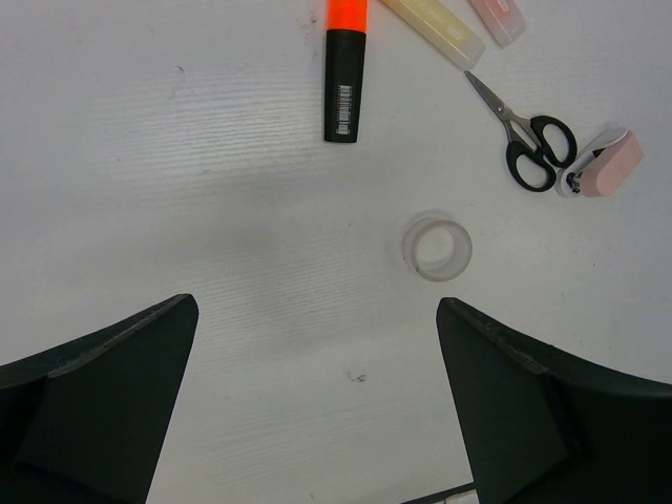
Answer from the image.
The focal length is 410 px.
Mirror the photo across its vertical centre line. From the yellow highlighter at column 427, row 16, which way is the scissors at column 542, row 154 now, left or right?
Answer:
left
Rotate the picture so its right edge becomes the top. Is the pen at column 347, row 25 now below or above the pink eraser at column 607, row 172?
Answer:
below
Suppose you tipped the photo onto its side so its top edge faced right. Which of the pen at column 347, row 25 or the scissors at column 542, row 154 would sit nearer the right edge?
Answer:
the pen
If the robot collected items in top-down order as shown in the photo, which of the scissors at column 542, row 154 or the yellow highlighter at column 427, row 16 would be collected later?
Answer:
the scissors
From the wrist camera's view, on which side of the gripper, left or right, could another object sit without sharing the pink eraser at column 607, row 172's side?
Answer:
left
Is the scissors at column 542, row 154 closer to the left or right edge of the photo?
Answer:
right
